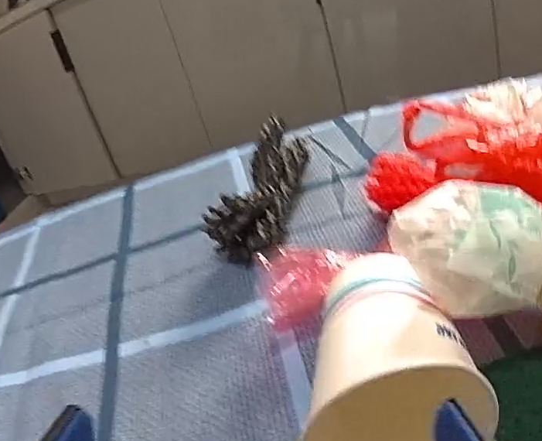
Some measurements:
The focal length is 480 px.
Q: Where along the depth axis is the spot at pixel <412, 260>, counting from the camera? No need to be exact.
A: It's about 15 centimetres away.
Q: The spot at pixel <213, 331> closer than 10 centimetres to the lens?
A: No
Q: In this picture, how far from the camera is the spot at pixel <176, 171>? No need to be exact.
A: Depth: 46 centimetres.
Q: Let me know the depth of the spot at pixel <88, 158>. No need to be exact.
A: Approximately 163 centimetres.
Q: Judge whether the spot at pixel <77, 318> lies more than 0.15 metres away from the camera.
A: Yes
